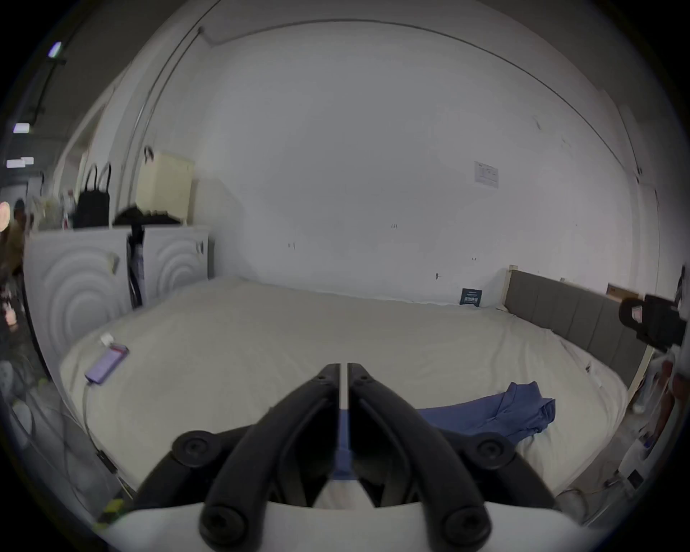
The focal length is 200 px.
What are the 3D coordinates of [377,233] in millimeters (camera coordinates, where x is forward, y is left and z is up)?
(1260, -205, 275)

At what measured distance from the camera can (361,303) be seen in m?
1.076

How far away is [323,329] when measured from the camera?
0.717 meters

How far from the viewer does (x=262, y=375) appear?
0.423 m

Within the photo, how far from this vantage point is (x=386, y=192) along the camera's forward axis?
1.212 meters

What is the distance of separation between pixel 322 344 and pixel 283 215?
97.0cm

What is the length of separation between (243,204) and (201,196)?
1.408 ft

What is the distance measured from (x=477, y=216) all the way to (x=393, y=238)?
0.649 meters

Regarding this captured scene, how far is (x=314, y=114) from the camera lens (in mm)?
1133

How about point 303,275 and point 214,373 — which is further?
point 303,275

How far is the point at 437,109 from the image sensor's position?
106.5 cm

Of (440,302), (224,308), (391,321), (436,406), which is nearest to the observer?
(436,406)

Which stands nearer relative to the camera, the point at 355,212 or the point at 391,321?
the point at 391,321

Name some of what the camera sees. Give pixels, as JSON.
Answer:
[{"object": "shirt", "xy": [492, 411]}, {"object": "cable", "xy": [86, 411]}]

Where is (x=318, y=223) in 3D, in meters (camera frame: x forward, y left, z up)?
(1.270, 0.171, 0.340)

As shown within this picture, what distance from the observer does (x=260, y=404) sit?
1.113ft

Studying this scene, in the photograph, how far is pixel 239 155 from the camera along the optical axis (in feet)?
3.967

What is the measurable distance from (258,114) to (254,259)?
1134 mm
